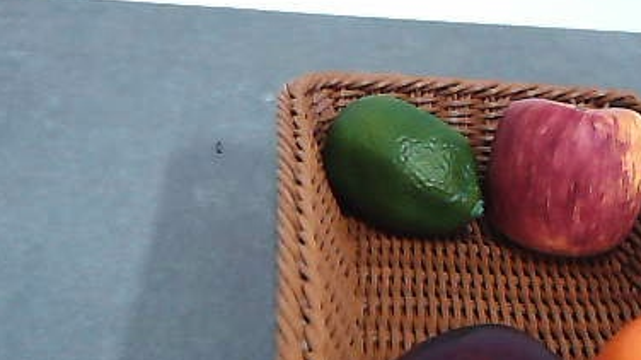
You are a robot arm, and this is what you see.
A gripper closing on the green fruit needs an opening of about 0.056 m.
From the lens, the green fruit is about 0.348 m away.
Measured along its longest side, the green fruit is about 0.080 m.
The camera depth at the basket is 0.336 m.
